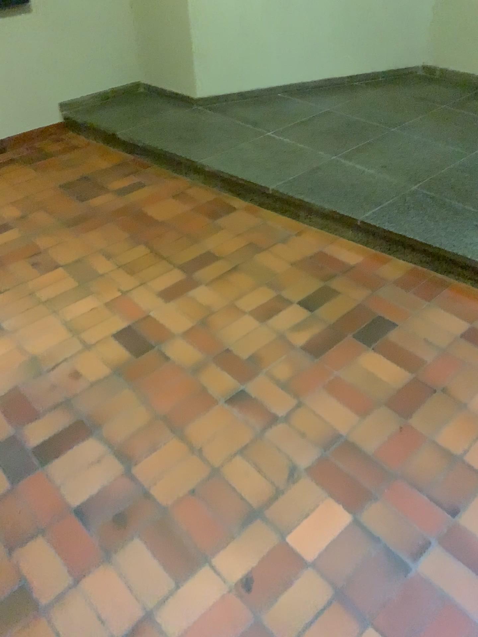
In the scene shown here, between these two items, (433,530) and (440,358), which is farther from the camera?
(440,358)

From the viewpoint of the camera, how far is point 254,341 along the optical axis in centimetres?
218

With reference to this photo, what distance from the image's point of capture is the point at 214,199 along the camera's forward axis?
3119mm

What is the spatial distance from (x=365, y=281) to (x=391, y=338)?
397 mm

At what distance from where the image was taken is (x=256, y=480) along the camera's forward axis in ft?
5.54

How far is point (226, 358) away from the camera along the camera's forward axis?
2.11m

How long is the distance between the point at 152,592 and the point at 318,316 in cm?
127

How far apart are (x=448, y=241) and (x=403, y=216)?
0.91 feet

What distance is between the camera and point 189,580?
4.79 feet

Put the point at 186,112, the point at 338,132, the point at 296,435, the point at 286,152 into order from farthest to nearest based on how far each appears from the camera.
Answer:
the point at 186,112 → the point at 338,132 → the point at 286,152 → the point at 296,435

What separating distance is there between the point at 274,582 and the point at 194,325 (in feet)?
3.63

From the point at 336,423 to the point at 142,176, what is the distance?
2206 mm

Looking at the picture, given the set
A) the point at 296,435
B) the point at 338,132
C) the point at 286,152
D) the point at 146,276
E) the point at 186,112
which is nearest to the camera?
the point at 296,435

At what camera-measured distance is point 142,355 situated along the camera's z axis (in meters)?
2.14

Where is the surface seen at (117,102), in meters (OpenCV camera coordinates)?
(-0.92, -1.59, 4.02)

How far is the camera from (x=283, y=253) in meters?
2.66

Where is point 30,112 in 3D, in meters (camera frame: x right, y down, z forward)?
(-1.46, -1.40, 3.72)

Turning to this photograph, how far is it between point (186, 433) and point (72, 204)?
6.17 ft

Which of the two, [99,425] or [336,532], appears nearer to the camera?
[336,532]

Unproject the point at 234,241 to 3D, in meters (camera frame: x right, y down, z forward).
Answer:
(-0.02, -0.37, 2.77)

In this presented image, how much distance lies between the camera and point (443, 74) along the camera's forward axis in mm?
4160

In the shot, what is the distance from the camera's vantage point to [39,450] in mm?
1802
